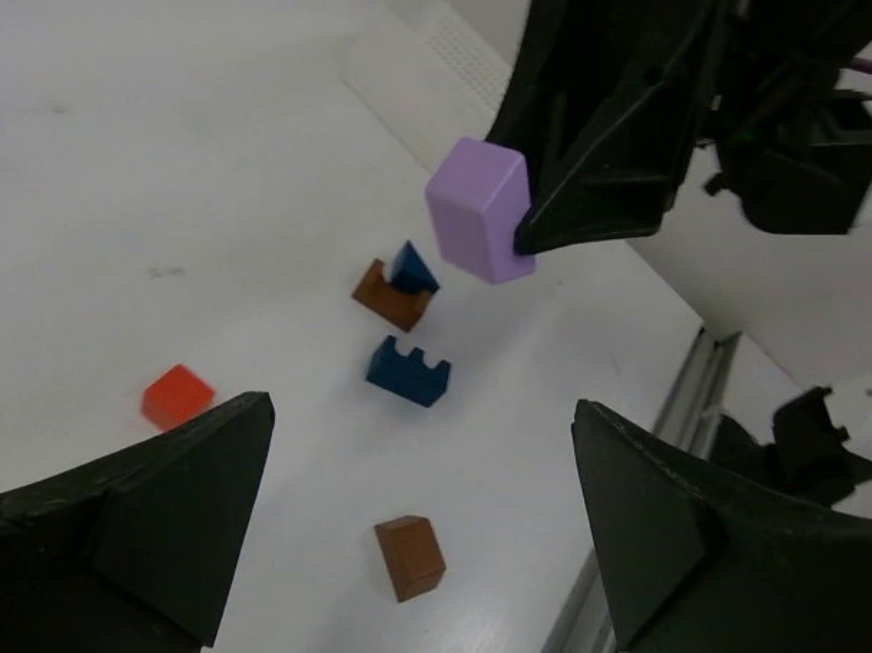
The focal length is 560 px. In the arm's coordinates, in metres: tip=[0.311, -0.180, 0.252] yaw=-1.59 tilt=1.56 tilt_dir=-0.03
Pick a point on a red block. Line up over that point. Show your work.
Red block: at (176, 395)
Spot straight below the gripper: (233, 611)
Gap right in the image ~ -0.065 m
Gap up in the image ~ 0.106 m
Image right, in the arm's axes = (cos(yaw), sin(yaw)) = (cos(-1.59), sin(-1.59)) = (-0.019, -1.000)
Image up, in the arm's axes = (-sin(yaw), cos(yaw)) = (1.000, -0.019)
Move = gap right * image right + gap up * image up = -0.065 * (-0.019, -1.000) + 0.106 * (1.000, -0.019) = (0.107, 0.063) m
Goal = tip + move = (0.311, -0.180) + (0.107, 0.063) = (0.418, -0.117) m
Distance to move = sqrt(0.107**2 + 0.063**2) = 0.124 m
Already lined up (within 0.02 m)? 0.124 >= 0.02, so no
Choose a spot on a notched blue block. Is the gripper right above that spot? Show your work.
Notched blue block: at (408, 371)
Spot straight below the gripper: (233, 611)
Gap right in the image ~ 0.086 m
Gap up in the image ~ 0.177 m
Image right, in the arm's axes = (cos(yaw), sin(yaw)) = (cos(-1.59), sin(-1.59)) = (-0.019, -1.000)
Image up, in the arm's axes = (-sin(yaw), cos(yaw)) = (1.000, -0.019)
Move = gap right * image right + gap up * image up = 0.086 * (-0.019, -1.000) + 0.177 * (1.000, -0.019) = (0.175, -0.089) m
Goal = tip + move = (0.311, -0.180) + (0.175, -0.089) = (0.486, -0.269) m
Distance to move = sqrt(0.175**2 + (-0.089)**2) = 0.196 m
Lined up (within 0.02 m)? 0.196 >= 0.02, so no
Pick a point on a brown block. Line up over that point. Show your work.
Brown block: at (410, 556)
Spot straight below the gripper: (233, 611)
Gap right in the image ~ 0.098 m
Gap up in the image ~ 0.041 m
Image right, in the arm's axes = (cos(yaw), sin(yaw)) = (cos(-1.59), sin(-1.59)) = (-0.019, -1.000)
Image up, in the arm's axes = (-sin(yaw), cos(yaw)) = (1.000, -0.019)
Move = gap right * image right + gap up * image up = 0.098 * (-0.019, -1.000) + 0.041 * (1.000, -0.019) = (0.039, -0.099) m
Goal = tip + move = (0.311, -0.180) + (0.039, -0.099) = (0.350, -0.279) m
Distance to move = sqrt(0.039**2 + (-0.099)**2) = 0.106 m
Already lined up (within 0.02 m)? 0.106 >= 0.02, so no
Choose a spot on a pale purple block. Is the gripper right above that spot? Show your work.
Pale purple block: at (480, 209)
Spot straight below the gripper: (233, 611)
Gap right in the image ~ 0.012 m
Gap up in the image ~ 0.072 m
Image right, in the arm's axes = (cos(yaw), sin(yaw)) = (cos(-1.59), sin(-1.59)) = (-0.019, -1.000)
Image up, in the arm's axes = (-sin(yaw), cos(yaw)) = (1.000, -0.019)
Move = gap right * image right + gap up * image up = 0.012 * (-0.019, -1.000) + 0.072 * (1.000, -0.019) = (0.072, -0.013) m
Goal = tip + move = (0.311, -0.180) + (0.072, -0.013) = (0.383, -0.193) m
Distance to move = sqrt(0.072**2 + (-0.013)**2) = 0.073 m
Lined up (within 0.02 m)? 0.073 >= 0.02, so no
